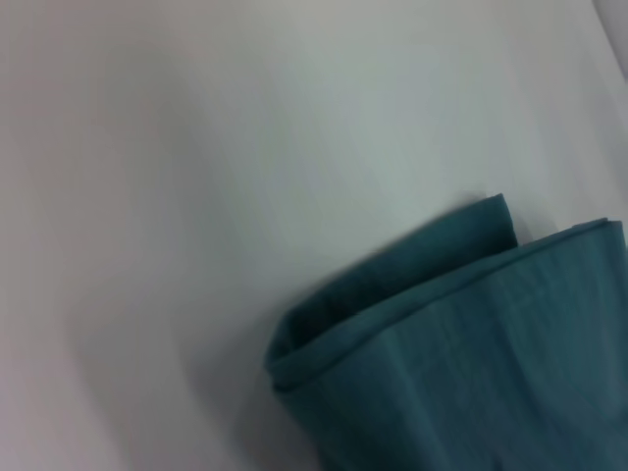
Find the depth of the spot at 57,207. Around 6.6 in
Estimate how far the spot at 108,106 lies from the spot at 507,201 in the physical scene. Around 9.7 in
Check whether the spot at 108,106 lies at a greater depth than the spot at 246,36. No
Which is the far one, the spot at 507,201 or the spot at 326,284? The spot at 507,201
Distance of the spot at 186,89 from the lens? Around 8.5 in
